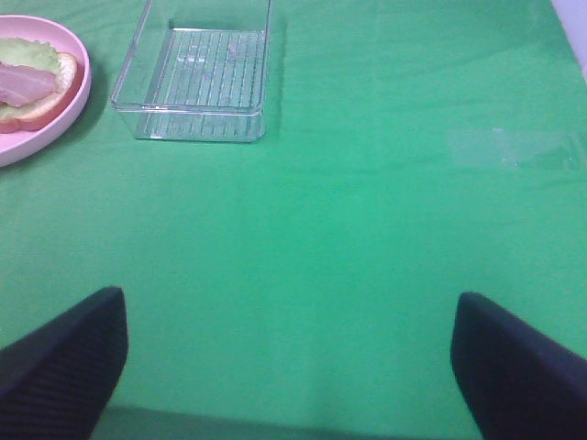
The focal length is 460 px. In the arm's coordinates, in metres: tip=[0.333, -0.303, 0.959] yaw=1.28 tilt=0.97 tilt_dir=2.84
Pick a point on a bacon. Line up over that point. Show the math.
Bacon: pixel (25, 84)
Where the gripper would land: (276, 439)
Offset right in the image ≈ -0.240 m
Offset up in the image ≈ 0.295 m
Image right, in the arm's axes = (cos(yaw), sin(yaw)) = (cos(1.28), sin(1.28)) = (0.287, 0.958)
Image up, in the arm's axes = (-sin(yaw), cos(yaw)) = (-0.958, 0.287)
Move = offset right × image right + offset up × image up = -0.240 × (0.287, 0.958) + 0.295 × (-0.958, 0.287) = (-0.351, -0.145) m
Target = tip + move = (0.333, -0.303) + (-0.351, -0.145) = (-0.018, -0.448) m
Distance to move = √((-0.351)² + (-0.145)²) = 0.380 m
Lined up to begin with (within 0.02 m)? 0.380 ≥ 0.02, so no
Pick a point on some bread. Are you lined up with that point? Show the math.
Bread: pixel (31, 116)
Where the gripper would land: (276, 439)
Offset right in the image ≈ -0.226 m
Offset up in the image ≈ 0.260 m
Image right, in the arm's axes = (cos(yaw), sin(yaw)) = (cos(1.28), sin(1.28)) = (0.287, 0.958)
Image up, in the arm's axes = (-sin(yaw), cos(yaw)) = (-0.958, 0.287)
Move = offset right × image right + offset up × image up = -0.226 × (0.287, 0.958) + 0.260 × (-0.958, 0.287) = (-0.314, -0.142) m
Target = tip + move = (0.333, -0.303) + (-0.314, -0.142) = (0.019, -0.445) m
Distance to move = √((-0.314)² + (-0.142)²) = 0.345 m
Lined up (within 0.02 m)? 0.345 ≥ 0.02, so no
